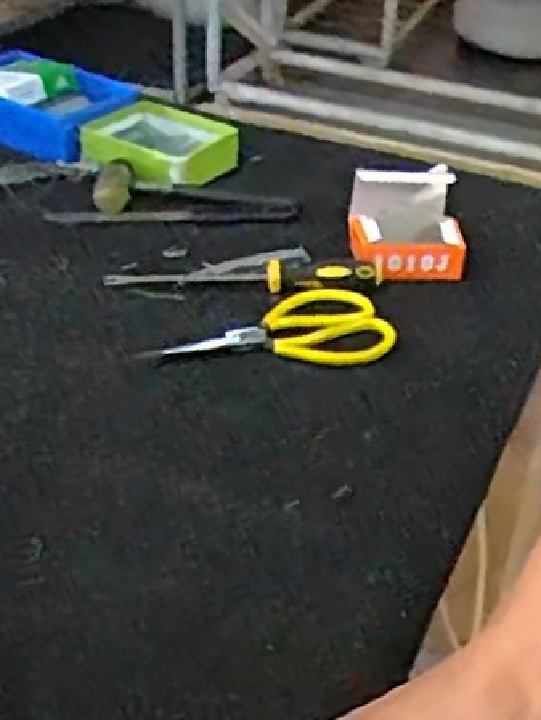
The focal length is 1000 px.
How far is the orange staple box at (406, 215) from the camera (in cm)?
98.7
